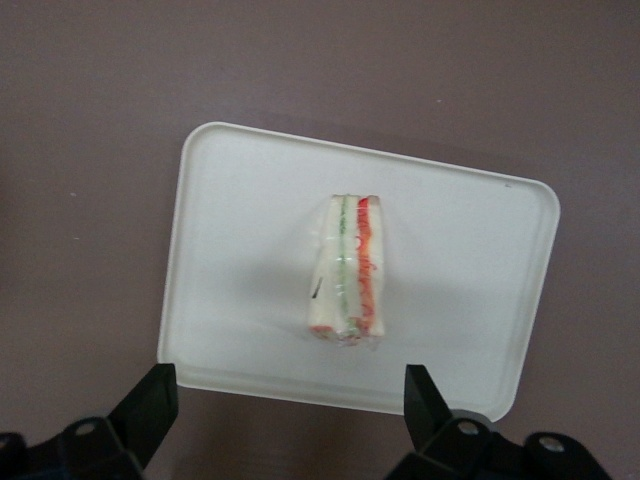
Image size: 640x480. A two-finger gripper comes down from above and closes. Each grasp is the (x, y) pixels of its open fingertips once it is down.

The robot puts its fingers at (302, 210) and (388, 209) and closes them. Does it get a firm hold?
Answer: No

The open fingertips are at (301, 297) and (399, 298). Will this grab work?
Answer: Yes

